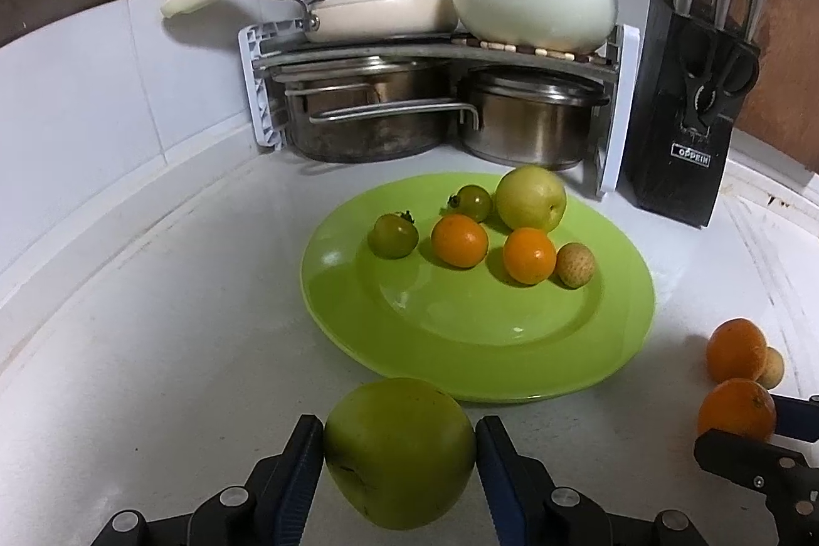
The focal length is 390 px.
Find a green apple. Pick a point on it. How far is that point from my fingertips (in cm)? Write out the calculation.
Where the fingertips would meet: pixel (398, 426), depth ~ 13.1 cm
Green apple: pixel (401, 452), depth ~ 10.0 cm
Ahead = object depth - fingertip depth = 10.0 - 13.1 = -3.1 cm
Right of the fingertips ~ 0.1 cm
Down from the fingertips ~ -0.1 cm
Straight-line distance = sqrt(ahead**2 + right**2 + down**2) = sqrt((-3.1)**2 + 0.1**2 + (-0.1)**2) = 3.1 cm
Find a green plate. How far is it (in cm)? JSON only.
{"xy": [466, 358], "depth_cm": 18.1}
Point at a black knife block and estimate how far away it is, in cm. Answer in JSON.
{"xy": [673, 182], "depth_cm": 27.6}
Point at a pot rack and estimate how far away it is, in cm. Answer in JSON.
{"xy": [487, 54], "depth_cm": 25.9}
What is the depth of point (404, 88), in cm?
33.0
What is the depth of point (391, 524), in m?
0.11
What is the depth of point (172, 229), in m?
0.32
